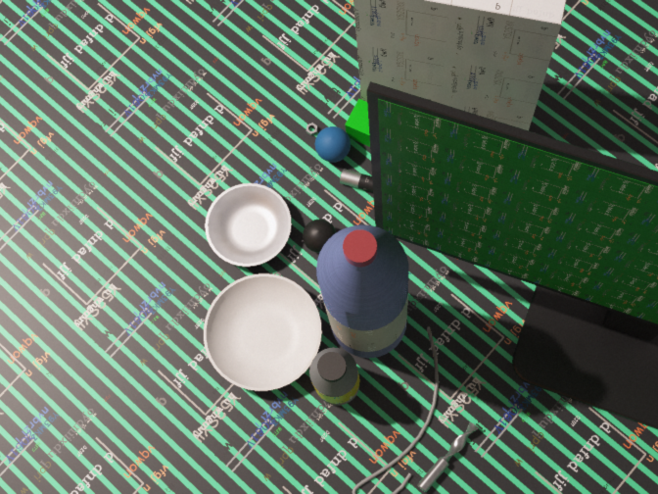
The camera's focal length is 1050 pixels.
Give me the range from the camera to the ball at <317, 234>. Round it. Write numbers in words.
one hundred twenty-two centimetres

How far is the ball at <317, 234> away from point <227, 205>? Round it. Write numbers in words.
twelve centimetres

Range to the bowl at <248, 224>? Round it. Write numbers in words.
one hundred twenty-six centimetres

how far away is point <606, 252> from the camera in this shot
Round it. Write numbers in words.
ninety-four centimetres

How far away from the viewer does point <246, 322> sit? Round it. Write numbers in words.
one hundred twenty-three centimetres

